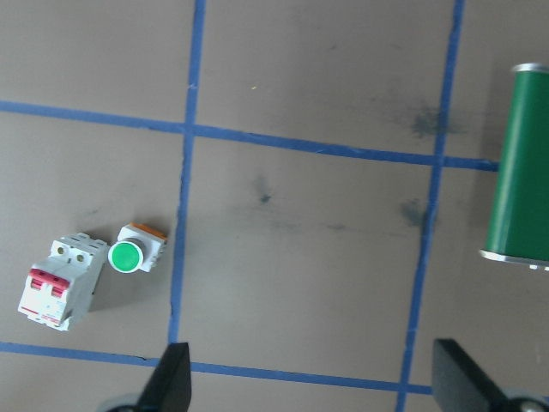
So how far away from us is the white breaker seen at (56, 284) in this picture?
14 in from the camera.
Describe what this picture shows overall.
A worn grey-brown surface is divided into squares by blue lines, seen from above. A white device with a red switch sits on the left beside a small part with a round green top, and a long green strip with metal ends is at the right edge. Dark gripper fingers show along the bottom.
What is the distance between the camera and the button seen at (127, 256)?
14 in, roughly.
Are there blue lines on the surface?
Yes, blue lines form a grid across the surface.
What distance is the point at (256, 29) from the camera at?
15 in from the camera.
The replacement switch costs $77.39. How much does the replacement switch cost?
$77.39
